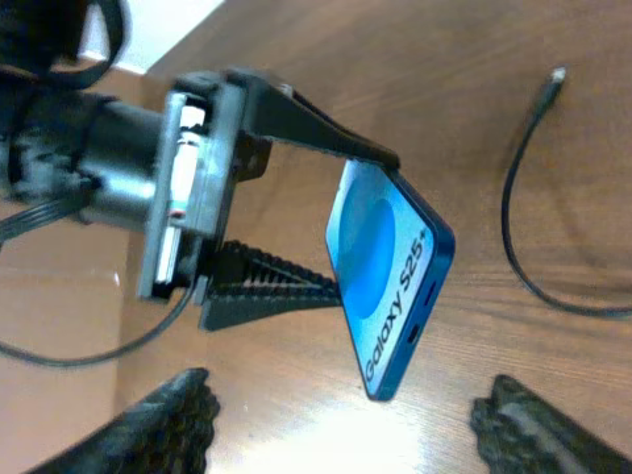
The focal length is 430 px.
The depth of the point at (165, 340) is 26.6 inches.
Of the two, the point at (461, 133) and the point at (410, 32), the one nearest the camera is the point at (461, 133).
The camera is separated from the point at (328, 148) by 7.1 inches.
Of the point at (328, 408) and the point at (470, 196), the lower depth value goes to the point at (470, 196).
